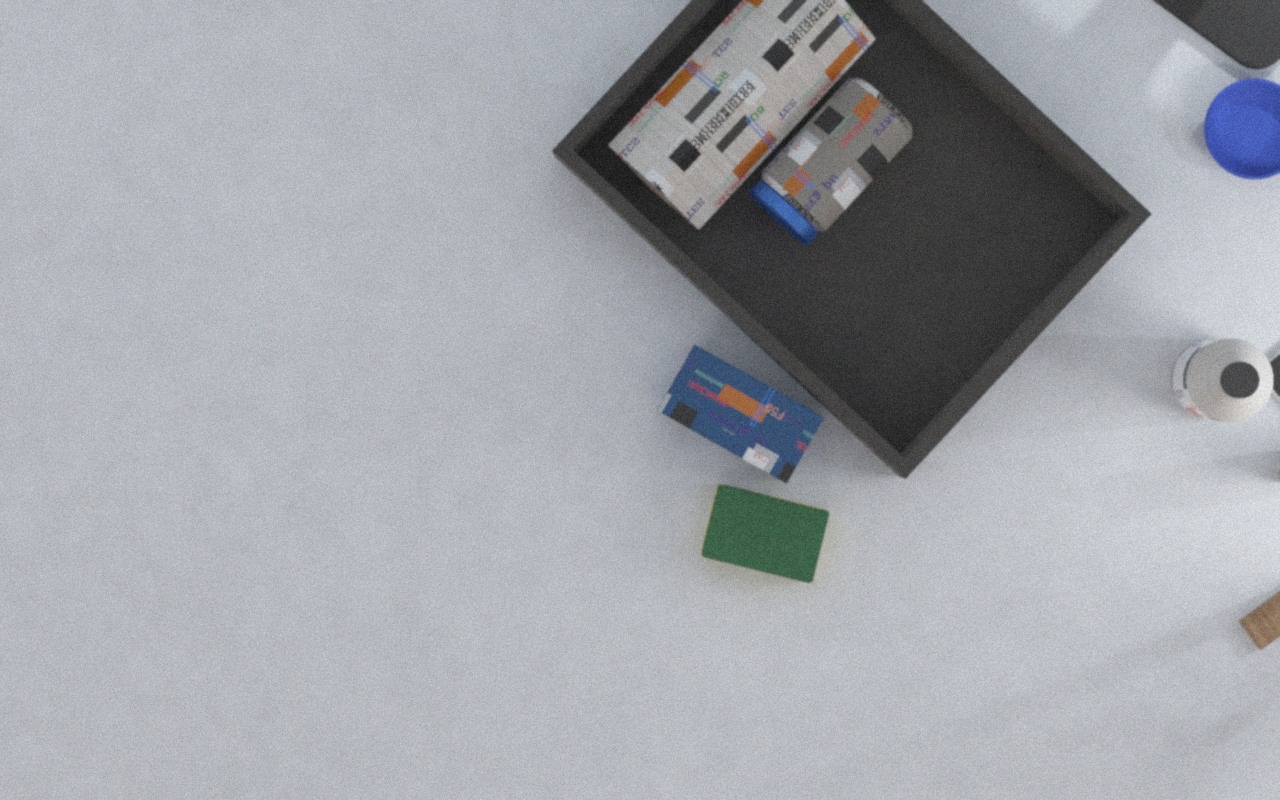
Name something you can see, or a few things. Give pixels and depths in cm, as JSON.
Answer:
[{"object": "bowl", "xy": [1245, 128], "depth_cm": 288.8}, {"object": "bottle", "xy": [1221, 380], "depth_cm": 275.0}]

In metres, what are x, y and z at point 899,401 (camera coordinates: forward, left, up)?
(2.891, -0.221, -0.001)

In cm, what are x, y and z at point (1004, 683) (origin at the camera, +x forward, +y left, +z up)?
(289.5, -31.0, -24.1)

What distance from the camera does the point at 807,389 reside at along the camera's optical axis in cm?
284.7

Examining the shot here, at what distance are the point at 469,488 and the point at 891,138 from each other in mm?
464

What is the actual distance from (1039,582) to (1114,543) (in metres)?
0.072

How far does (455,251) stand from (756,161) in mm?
270

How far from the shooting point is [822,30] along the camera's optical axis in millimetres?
2800

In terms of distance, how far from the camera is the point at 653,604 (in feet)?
9.498

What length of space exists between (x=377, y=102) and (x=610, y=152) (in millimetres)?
203

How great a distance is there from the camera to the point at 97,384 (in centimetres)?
289.4

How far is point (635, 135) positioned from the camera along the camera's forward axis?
2823 millimetres

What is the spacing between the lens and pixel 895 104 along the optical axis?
9.479 feet

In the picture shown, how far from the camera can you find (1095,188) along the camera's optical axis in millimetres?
2851

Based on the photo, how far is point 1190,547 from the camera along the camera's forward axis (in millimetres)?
2894
